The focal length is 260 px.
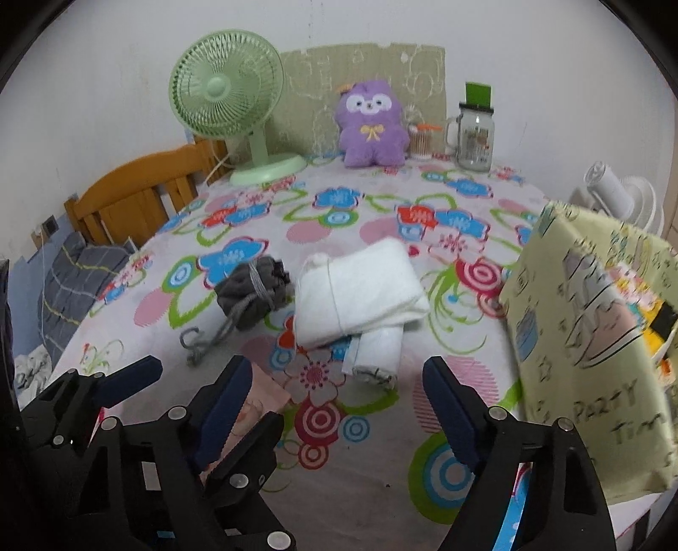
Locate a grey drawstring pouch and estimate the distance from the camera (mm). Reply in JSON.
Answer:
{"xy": [254, 290], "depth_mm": 189}

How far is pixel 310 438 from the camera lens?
0.132 metres

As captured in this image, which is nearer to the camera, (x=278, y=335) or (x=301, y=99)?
(x=278, y=335)

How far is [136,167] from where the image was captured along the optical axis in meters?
0.574

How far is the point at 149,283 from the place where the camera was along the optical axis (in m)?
0.264

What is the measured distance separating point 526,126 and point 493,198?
1.230 feet

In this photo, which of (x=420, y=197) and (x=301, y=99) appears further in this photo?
(x=301, y=99)

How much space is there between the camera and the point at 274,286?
19.5 centimetres

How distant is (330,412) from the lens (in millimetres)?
143

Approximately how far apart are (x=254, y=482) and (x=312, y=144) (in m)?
0.655

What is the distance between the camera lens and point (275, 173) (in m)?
0.466

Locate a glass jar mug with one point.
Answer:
(475, 136)

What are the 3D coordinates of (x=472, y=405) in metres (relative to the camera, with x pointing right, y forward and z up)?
(0.046, 0.075, -0.039)

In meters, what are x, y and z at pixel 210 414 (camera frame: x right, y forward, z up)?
(-0.042, 0.072, -0.041)

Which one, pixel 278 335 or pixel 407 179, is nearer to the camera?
pixel 278 335

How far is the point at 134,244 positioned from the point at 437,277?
1032mm

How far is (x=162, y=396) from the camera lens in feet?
0.503

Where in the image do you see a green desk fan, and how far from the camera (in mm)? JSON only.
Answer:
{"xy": [229, 110], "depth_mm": 332}

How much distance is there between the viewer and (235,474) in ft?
0.234

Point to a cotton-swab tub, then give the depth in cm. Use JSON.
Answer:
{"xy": [420, 144], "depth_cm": 46.9}

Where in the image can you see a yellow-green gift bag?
(593, 339)

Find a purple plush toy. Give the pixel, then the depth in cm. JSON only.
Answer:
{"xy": [373, 125], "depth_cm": 41.8}

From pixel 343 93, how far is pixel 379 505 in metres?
0.635
